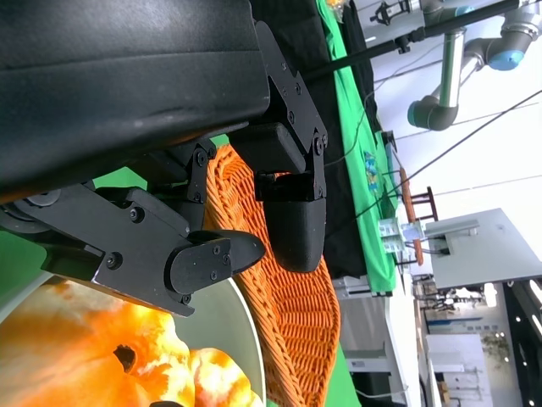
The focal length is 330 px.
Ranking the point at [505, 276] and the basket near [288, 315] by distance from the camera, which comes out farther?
The point at [505, 276].
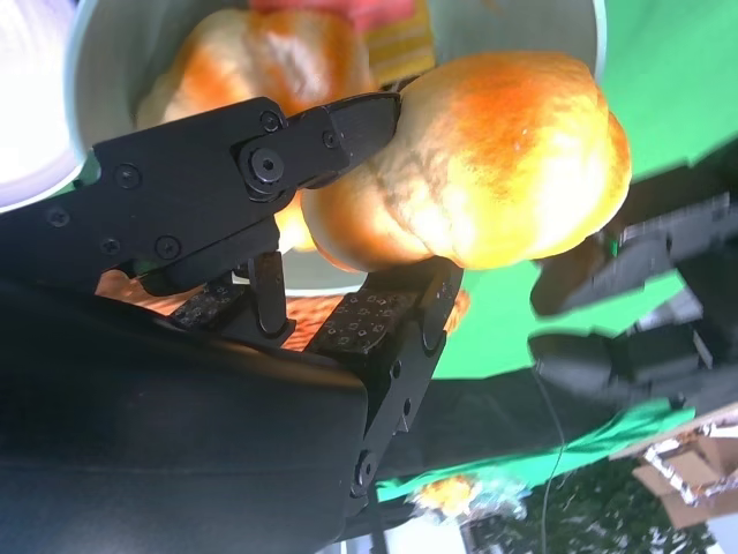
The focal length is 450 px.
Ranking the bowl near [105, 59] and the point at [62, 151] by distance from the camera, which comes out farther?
The point at [62, 151].
